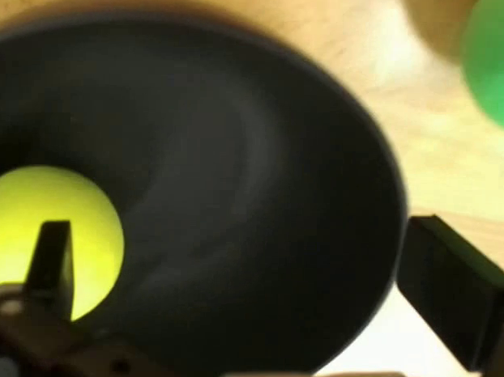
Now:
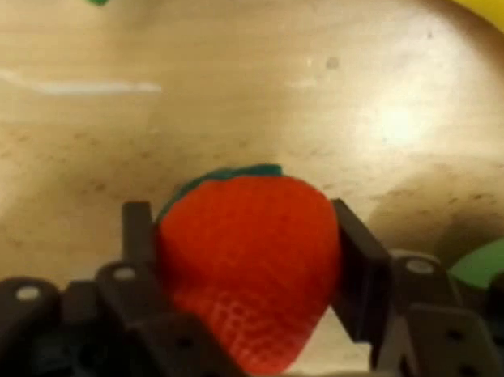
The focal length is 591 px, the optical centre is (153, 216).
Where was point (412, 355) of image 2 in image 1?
on the gripper
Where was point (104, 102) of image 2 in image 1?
out of view
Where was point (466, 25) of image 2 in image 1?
out of view
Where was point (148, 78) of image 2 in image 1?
out of view
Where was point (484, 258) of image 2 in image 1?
out of view
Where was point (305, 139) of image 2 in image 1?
out of view
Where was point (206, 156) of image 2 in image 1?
out of view
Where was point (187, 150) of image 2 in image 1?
out of view
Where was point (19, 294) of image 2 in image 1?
on the gripper
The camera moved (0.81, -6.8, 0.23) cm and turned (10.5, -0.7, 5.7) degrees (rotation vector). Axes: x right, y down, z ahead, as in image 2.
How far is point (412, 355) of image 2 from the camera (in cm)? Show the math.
Same point in image 1: it moves with the camera, so can't triangulate
Depth ≈ 9.5 cm
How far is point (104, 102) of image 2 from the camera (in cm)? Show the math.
Same point in image 1: out of view, so can't triangulate
Depth ≈ 16.6 cm
